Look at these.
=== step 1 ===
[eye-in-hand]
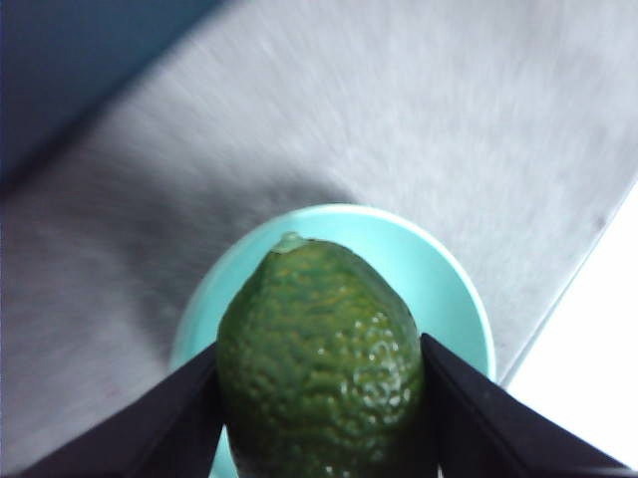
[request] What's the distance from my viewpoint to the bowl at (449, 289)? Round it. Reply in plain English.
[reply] Seen from the camera, the bowl at (449, 289) lies at a depth of 0.20 m.
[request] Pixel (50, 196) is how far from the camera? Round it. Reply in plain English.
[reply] Measured from the camera, pixel (50, 196) is 0.20 m away.
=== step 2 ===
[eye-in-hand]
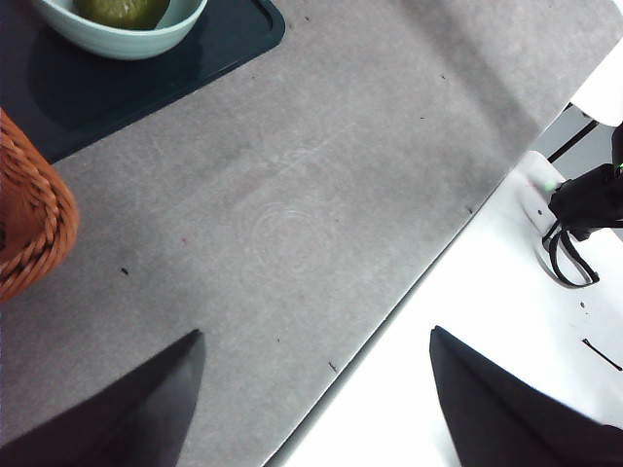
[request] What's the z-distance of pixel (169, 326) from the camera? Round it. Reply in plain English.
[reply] Pixel (169, 326) is at a depth of 0.29 m.
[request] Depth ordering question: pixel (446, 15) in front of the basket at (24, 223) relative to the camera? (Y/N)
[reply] N
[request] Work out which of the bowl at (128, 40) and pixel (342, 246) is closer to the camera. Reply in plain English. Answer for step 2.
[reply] Between the bowl at (128, 40) and pixel (342, 246), the one more in the foreground is the bowl at (128, 40).
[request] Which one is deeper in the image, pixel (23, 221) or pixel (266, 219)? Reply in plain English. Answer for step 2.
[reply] Between pixel (23, 221) and pixel (266, 219), the one that lies farther from the camera is pixel (266, 219).
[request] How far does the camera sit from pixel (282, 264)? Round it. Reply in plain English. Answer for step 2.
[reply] Relative to the camera, pixel (282, 264) sits at a depth of 0.34 m.
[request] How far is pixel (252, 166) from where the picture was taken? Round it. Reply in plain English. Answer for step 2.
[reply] Looking through the camera, pixel (252, 166) is about 0.36 m away.
